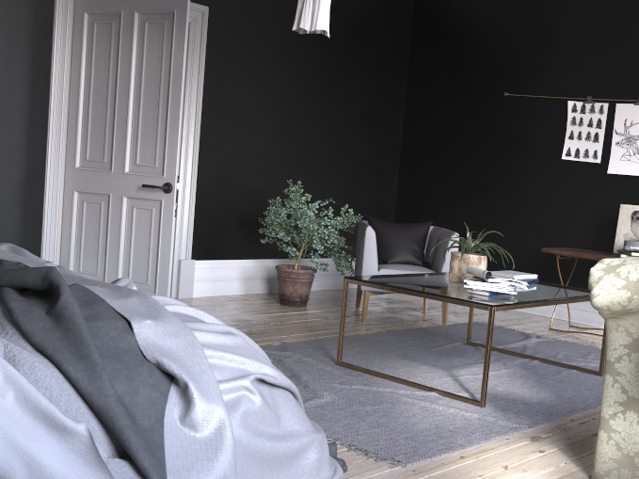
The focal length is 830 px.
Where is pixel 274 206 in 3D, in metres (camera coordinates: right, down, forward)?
(-0.40, -0.29, 7.49)

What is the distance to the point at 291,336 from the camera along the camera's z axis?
6.04 metres

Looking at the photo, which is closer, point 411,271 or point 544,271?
point 411,271

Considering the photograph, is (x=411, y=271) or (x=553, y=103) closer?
(x=411, y=271)

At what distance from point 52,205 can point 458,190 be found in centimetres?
423

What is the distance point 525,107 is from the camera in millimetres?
8241

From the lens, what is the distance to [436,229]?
24.5ft

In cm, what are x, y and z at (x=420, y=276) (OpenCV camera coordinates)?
(67, 24, 552)

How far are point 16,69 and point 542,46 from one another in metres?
4.84

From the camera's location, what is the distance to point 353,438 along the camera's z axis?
375 cm

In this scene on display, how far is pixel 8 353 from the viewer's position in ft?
7.59

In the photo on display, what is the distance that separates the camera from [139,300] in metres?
2.82

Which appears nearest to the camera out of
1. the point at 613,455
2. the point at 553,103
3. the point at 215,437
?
the point at 215,437

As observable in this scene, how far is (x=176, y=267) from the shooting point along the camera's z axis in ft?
24.1

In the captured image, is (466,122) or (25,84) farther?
(466,122)

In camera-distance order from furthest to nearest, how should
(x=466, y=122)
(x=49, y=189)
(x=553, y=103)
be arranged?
1. (x=466, y=122)
2. (x=553, y=103)
3. (x=49, y=189)

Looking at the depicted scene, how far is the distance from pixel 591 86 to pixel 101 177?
14.8 ft

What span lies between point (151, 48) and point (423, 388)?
3.16 metres

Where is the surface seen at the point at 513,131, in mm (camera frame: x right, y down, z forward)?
(1953, -1090, 8338)

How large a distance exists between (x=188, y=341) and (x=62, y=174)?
4.25m

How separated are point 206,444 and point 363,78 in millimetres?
6815

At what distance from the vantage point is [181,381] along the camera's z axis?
2465 mm

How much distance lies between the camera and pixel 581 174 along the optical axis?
308 inches
